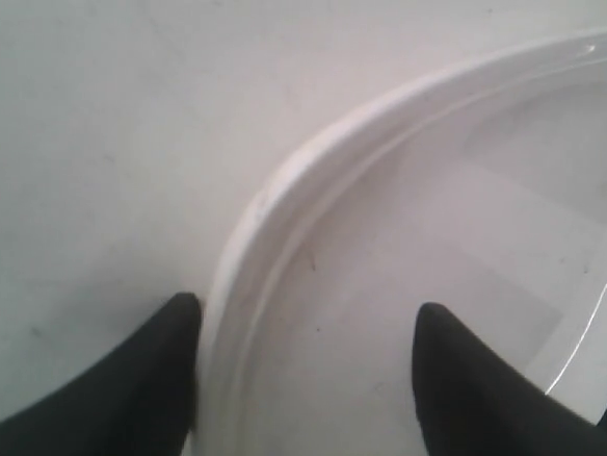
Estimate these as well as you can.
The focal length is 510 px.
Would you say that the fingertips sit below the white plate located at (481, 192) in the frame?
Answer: yes
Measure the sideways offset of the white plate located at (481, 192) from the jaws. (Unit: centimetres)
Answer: right 5.4 centimetres
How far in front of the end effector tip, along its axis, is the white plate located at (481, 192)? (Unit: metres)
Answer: around 0.055 metres
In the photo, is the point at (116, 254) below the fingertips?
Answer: no
